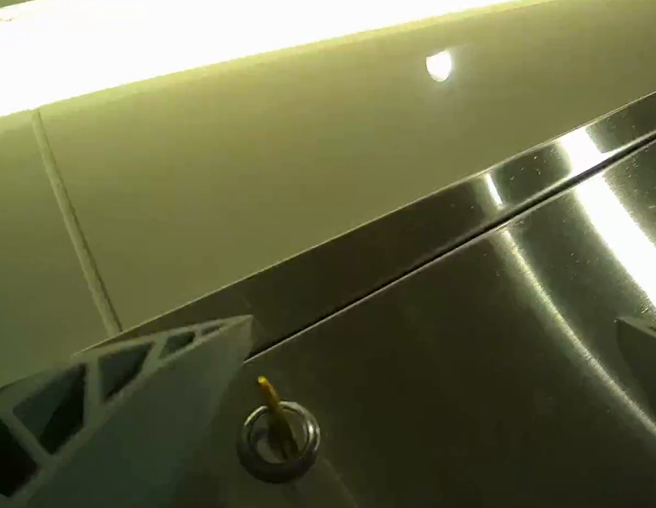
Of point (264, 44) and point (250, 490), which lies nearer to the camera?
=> Point (250, 490).
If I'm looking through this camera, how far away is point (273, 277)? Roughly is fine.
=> 19 cm.
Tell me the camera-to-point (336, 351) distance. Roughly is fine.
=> 17 cm.
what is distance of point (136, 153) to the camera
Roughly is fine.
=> 22 cm.
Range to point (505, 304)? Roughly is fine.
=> 19 cm.
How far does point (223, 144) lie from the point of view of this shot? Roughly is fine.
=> 23 cm.
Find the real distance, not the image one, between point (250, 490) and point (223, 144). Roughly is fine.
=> 14 cm.
